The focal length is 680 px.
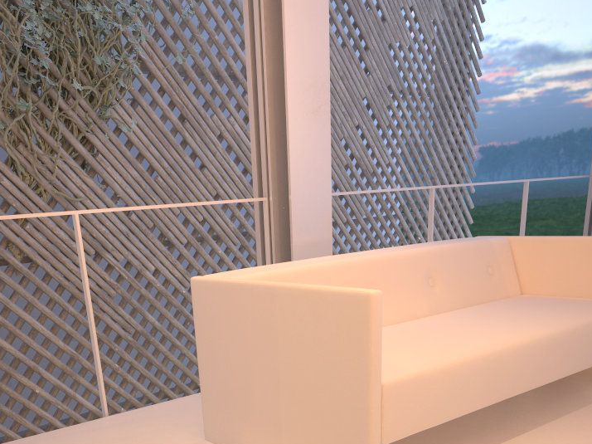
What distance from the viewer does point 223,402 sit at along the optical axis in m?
1.38

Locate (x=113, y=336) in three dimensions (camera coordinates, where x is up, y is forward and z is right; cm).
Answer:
(-75, 483, -129)

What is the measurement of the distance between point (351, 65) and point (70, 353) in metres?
2.51

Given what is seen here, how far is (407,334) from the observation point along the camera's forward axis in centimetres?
141

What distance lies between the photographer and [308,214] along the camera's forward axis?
1994 mm

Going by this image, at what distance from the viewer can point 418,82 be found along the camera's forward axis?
206 inches

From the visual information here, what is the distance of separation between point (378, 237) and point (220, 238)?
1501mm

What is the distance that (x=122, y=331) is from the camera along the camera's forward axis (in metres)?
3.36

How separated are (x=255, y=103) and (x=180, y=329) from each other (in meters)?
1.85

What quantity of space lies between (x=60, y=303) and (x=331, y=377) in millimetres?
2288

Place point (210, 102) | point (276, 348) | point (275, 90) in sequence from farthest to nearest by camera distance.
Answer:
point (210, 102) → point (275, 90) → point (276, 348)

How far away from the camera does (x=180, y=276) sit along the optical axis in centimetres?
365

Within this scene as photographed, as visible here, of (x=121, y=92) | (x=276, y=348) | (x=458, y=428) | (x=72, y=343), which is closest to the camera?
(x=276, y=348)

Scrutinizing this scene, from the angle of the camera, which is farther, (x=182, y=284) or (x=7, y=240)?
(x=182, y=284)

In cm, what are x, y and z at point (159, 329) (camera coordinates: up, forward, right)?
(-52, 353, -70)

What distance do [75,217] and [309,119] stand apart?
680 millimetres

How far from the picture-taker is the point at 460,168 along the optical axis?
5.82m

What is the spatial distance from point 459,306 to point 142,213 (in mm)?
2084

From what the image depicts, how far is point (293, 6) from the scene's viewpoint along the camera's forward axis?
1958 mm

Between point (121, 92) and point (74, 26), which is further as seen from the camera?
point (121, 92)

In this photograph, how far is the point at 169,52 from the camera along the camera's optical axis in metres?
3.74

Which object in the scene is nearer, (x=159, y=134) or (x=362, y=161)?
(x=159, y=134)

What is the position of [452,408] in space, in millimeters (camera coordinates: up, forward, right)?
(-318, 1211, 284)
